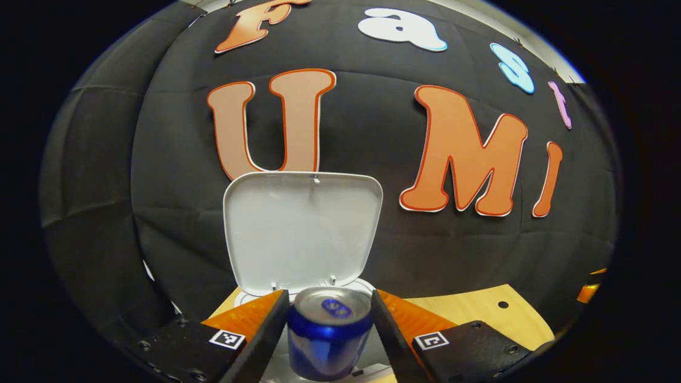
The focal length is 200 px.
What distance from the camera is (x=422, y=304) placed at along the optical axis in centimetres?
57.2

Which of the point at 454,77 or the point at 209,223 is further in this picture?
the point at 209,223

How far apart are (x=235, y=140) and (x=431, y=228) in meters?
0.578

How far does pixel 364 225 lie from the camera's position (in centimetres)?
30.2

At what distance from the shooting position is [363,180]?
0.271m

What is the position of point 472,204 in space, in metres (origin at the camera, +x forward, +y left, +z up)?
(0.440, -0.357, -0.036)

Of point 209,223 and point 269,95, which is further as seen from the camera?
point 209,223

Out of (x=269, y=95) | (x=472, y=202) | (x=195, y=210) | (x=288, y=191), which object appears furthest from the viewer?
(x=195, y=210)

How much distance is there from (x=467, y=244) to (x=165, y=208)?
3.156ft

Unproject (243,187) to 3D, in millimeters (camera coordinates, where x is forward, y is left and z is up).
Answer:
(204, 111, 6)

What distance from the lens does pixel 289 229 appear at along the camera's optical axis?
0.253 metres

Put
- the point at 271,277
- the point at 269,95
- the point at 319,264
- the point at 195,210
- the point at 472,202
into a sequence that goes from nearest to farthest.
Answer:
1. the point at 271,277
2. the point at 319,264
3. the point at 269,95
4. the point at 472,202
5. the point at 195,210

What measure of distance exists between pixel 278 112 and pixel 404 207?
0.393 m

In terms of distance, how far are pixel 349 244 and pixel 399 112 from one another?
0.329 metres

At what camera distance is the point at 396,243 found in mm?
498

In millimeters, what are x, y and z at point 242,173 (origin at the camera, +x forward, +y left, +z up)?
(474, 260, 58)

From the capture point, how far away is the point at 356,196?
277mm

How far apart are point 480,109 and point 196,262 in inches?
41.03

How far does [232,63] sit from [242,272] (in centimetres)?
59.1

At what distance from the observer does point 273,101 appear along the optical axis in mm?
395

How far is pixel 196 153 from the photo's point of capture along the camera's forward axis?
1.478ft

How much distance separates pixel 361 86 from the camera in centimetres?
37.8

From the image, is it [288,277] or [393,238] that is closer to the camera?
[288,277]
